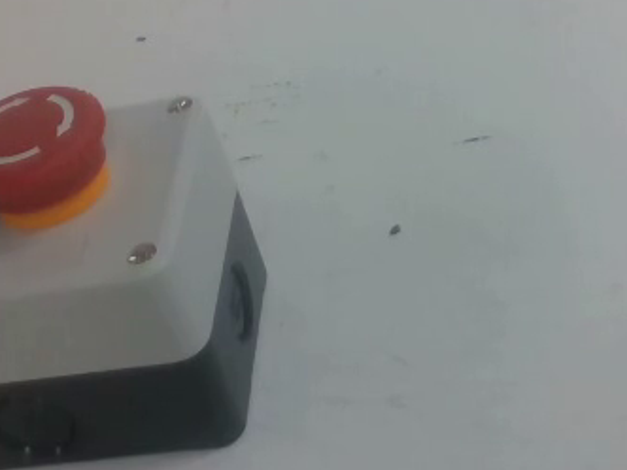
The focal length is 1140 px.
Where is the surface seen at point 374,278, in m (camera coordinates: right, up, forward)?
(0.018, -0.013, 0.333)

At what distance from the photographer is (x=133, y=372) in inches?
11.03

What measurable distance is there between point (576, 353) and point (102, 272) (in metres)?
0.123

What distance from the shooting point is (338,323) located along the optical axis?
323mm

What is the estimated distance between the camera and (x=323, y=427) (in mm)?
297

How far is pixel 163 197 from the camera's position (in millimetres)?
275

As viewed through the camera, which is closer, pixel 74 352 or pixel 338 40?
pixel 74 352

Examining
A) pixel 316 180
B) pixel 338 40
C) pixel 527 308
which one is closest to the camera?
pixel 527 308

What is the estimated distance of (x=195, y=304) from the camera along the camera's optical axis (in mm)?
273

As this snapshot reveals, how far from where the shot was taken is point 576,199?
0.336 m

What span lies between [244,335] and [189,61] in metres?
0.167

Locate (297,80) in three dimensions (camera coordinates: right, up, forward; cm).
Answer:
(-0.6, 5.7, 41.8)

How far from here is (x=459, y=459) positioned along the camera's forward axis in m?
0.280

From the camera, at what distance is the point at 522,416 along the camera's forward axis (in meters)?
0.284

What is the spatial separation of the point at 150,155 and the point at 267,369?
71 millimetres

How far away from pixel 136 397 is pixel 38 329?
1.29 inches

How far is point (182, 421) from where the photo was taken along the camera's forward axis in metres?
0.294

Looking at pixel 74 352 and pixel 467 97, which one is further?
pixel 467 97

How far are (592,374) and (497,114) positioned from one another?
0.115 meters

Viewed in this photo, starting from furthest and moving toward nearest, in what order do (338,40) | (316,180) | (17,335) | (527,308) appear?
(338,40) > (316,180) > (527,308) > (17,335)

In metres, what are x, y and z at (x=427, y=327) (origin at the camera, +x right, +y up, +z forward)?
(0.031, -0.026, 0.314)

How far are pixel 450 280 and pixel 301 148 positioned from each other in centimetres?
8.7

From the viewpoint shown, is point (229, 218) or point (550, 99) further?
point (550, 99)
